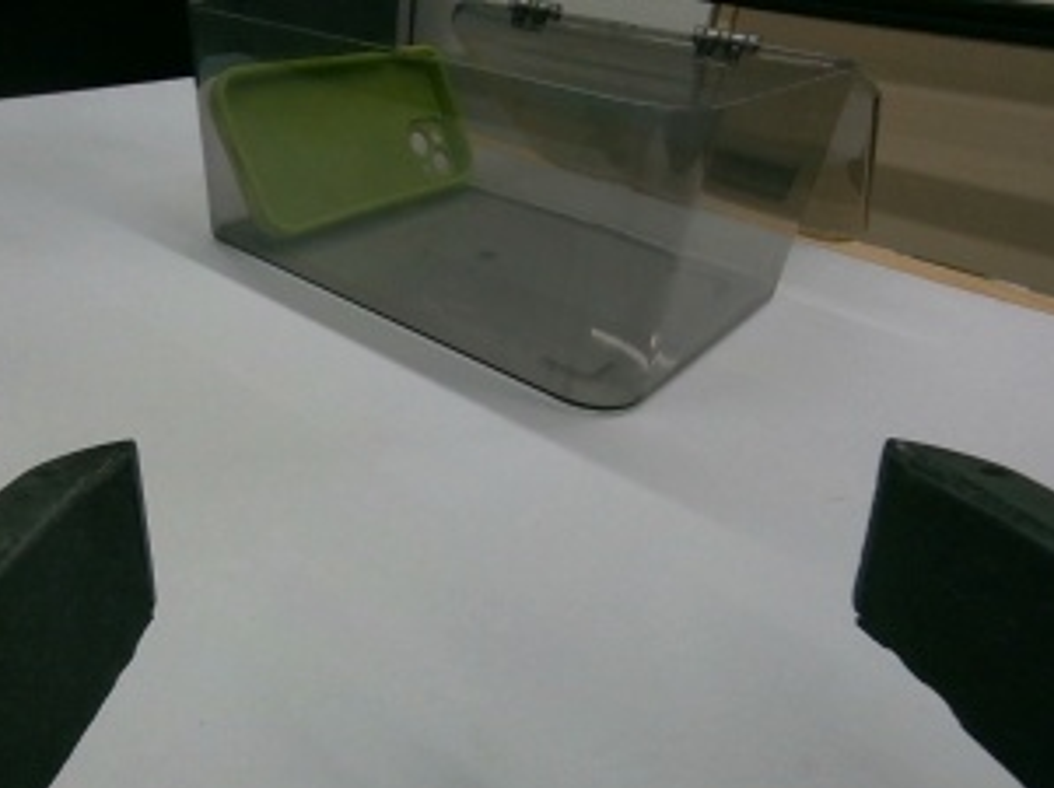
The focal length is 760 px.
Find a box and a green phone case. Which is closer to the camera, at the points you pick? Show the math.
Box: at (519, 194), depth: about 23.3 cm
Green phone case: at (341, 134), depth: about 27.3 cm
Comparison: 23.3 < 27.3
Closer to the camera: box
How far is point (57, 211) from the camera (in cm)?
37.4
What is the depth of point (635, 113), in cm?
20.4
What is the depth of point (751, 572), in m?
0.20
